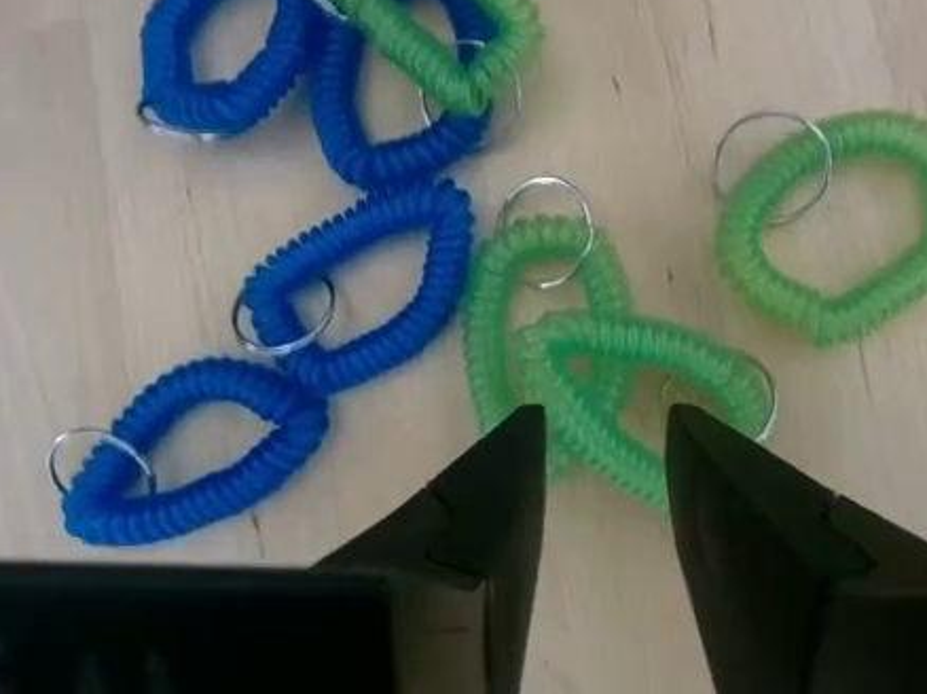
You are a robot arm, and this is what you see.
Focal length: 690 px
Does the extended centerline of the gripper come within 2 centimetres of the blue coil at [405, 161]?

no

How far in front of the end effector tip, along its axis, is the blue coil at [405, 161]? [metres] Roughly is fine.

0.06 metres

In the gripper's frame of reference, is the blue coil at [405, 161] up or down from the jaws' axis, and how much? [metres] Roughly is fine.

up by 0.04 metres

